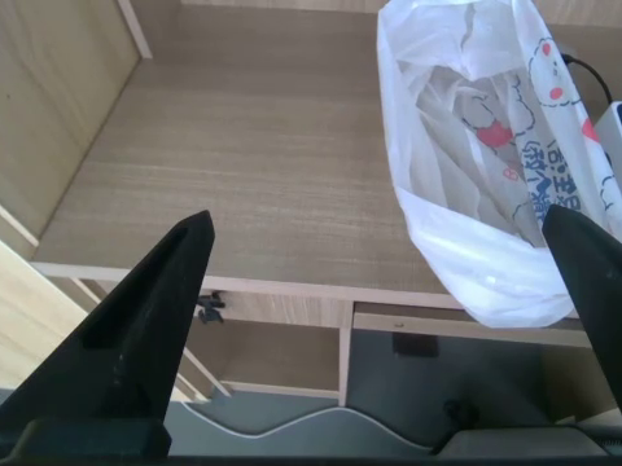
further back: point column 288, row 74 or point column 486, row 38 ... Point column 288, row 74
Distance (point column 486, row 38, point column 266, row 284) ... 37cm
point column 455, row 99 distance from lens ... 52cm
